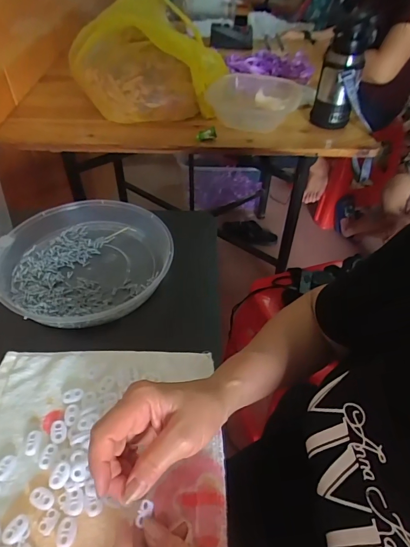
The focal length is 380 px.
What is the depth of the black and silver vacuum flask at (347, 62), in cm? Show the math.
Edge pixels: (349, 13), (340, 127)
True span ≈ 25.4 cm
Span in the image = √((349 − 340)² + (127 − 13)²) = 114 px
Distance from the camera = focal length × true span ÷ span in the image = 380 × 25.4 ÷ 114 = 84.7 cm
